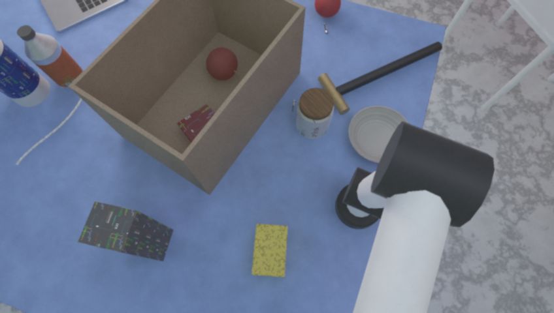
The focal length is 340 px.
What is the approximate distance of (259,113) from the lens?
2.479 feet

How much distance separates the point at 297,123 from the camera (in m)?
0.78

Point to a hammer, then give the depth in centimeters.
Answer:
[372,75], 83.1 centimeters

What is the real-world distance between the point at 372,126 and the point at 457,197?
21.35 inches

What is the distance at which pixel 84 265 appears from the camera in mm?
704

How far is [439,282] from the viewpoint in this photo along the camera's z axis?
4.294 feet

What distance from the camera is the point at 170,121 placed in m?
0.82

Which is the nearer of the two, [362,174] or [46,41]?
[362,174]

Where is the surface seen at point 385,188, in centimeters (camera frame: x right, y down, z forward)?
(9.6, 2.8, 29.9)

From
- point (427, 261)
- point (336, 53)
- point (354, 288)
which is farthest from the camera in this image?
point (336, 53)

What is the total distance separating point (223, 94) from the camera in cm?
84.3

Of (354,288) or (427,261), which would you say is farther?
(354,288)

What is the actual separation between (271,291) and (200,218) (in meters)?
0.21

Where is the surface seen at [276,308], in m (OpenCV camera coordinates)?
(-0.002, 0.299, 0.670)

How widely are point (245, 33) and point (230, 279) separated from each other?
22.65 inches

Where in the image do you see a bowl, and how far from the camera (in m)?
[374,130], 0.801 m

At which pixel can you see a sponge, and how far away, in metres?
[270, 250], 0.682 metres

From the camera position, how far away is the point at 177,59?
32.23 inches

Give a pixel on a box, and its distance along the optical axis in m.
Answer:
(125, 231), 0.530 m

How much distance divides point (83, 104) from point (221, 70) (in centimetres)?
36.0

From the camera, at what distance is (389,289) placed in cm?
27.2
